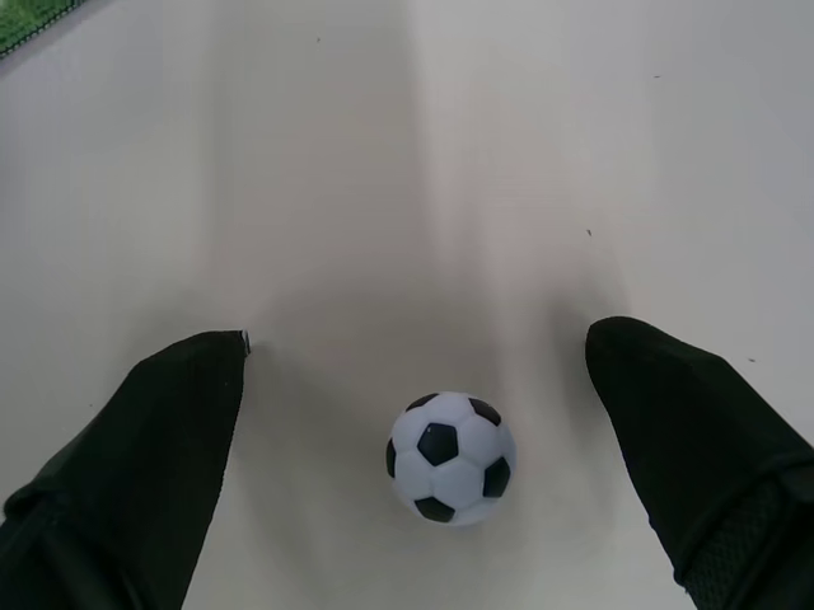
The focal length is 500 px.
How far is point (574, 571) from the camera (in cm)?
9.1
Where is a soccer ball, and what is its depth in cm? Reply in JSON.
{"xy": [450, 447], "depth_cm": 8.5}
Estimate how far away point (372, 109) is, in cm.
11.3
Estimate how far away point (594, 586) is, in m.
0.090
